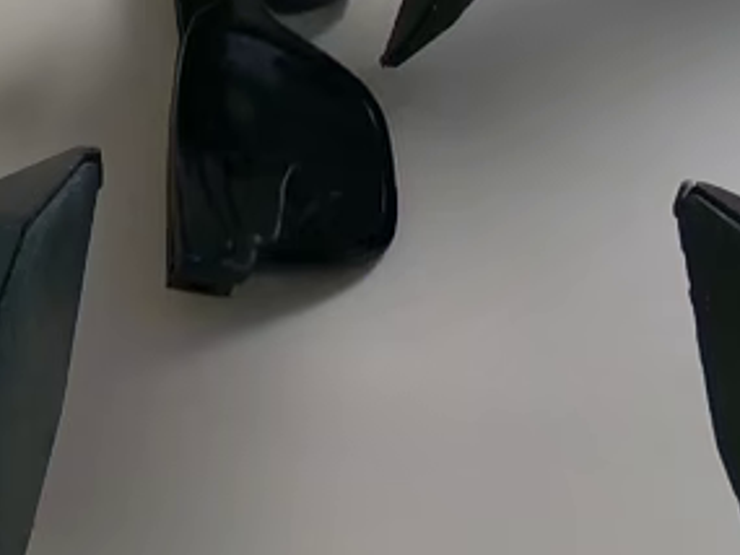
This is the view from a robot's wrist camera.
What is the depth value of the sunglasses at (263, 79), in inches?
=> 9.1
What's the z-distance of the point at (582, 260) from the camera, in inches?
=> 9.5
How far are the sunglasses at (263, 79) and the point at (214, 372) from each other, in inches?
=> 2.7
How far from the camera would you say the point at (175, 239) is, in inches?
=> 8.2
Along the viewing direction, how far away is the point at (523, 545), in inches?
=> 8.1
